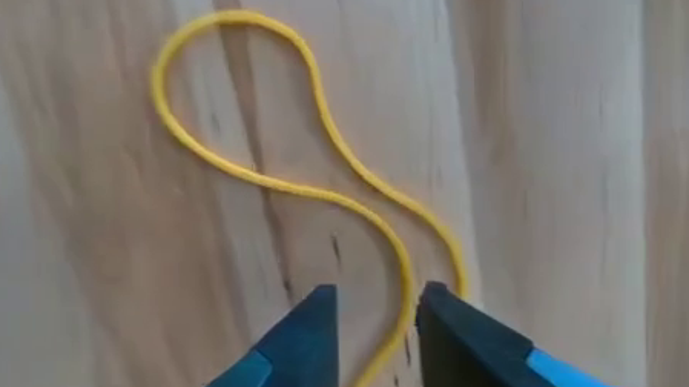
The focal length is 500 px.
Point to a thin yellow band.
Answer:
(290, 186)

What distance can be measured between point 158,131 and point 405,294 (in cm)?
6.6

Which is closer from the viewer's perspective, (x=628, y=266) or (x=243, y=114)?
(x=243, y=114)

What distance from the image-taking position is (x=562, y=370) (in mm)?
67

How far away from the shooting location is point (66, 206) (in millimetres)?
102

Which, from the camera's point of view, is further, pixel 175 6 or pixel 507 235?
pixel 507 235

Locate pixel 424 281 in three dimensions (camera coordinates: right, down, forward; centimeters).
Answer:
(1.9, 2.1, 11.7)

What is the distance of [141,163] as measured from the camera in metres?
0.102

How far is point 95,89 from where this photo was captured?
0.098m

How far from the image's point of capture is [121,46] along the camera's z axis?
9.7 centimetres

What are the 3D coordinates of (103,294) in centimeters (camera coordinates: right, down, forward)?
(-5.3, 2.2, 10.7)

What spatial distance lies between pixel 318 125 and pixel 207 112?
0.075ft

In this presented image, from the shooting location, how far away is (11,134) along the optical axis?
0.097 metres

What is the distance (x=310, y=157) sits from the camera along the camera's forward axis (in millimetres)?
107

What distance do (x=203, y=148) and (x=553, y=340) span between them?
9.8 centimetres

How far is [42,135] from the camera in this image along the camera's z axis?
3.86 inches
